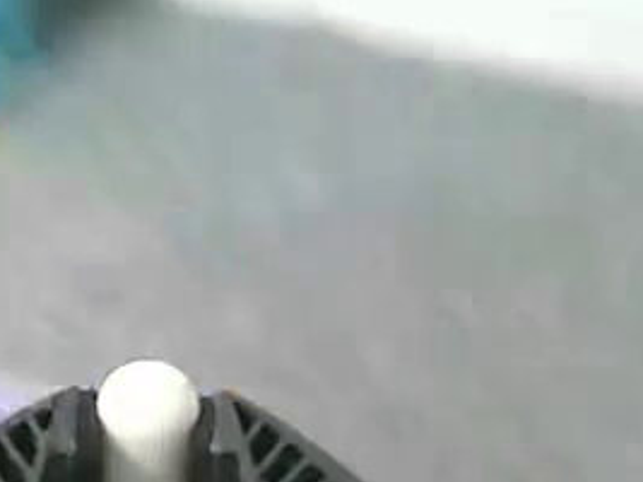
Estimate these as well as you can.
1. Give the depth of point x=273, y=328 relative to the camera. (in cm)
44.3
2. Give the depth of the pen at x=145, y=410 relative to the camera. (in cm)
12.6
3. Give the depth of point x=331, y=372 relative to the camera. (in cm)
42.4
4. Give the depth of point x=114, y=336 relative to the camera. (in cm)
44.7
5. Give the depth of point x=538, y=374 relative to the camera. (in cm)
41.5
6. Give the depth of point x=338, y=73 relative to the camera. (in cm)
56.0
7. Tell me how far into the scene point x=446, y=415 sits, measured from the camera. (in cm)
40.5
